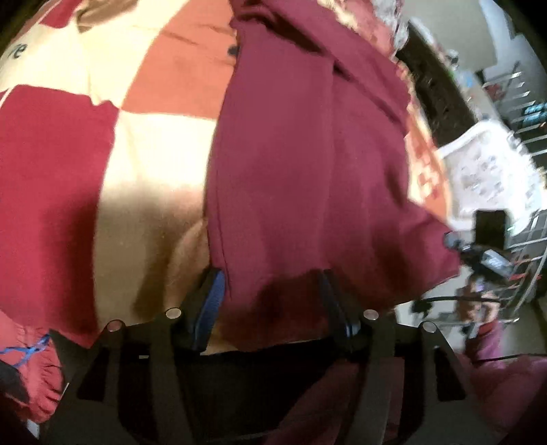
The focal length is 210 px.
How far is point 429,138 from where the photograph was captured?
0.545 m

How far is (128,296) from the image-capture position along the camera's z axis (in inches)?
3.75

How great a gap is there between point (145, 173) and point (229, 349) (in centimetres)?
13.8

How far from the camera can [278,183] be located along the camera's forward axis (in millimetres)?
155

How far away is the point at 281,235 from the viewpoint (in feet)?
0.483

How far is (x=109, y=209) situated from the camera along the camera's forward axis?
96 mm

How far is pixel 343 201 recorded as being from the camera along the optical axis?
0.615ft

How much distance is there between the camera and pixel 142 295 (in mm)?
101

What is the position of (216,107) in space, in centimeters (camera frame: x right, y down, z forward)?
(-4.3, -9.4, 14.8)

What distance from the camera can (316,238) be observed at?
16.1 centimetres

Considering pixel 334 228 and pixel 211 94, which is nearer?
pixel 211 94

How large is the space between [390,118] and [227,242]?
0.348 m

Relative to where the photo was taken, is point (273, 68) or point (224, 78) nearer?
point (224, 78)

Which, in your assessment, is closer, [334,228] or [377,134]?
[334,228]

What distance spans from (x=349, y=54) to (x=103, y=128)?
1.145 ft

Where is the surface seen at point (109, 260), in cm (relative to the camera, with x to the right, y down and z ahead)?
(-9.1, 2.1, 9.2)

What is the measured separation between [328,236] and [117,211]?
6.39 inches

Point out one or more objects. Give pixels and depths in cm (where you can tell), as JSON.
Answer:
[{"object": "dark red garment", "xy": [301, 164], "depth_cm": 16.4}, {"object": "white patterned chair", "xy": [489, 175]}, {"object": "bed cover", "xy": [68, 154]}]
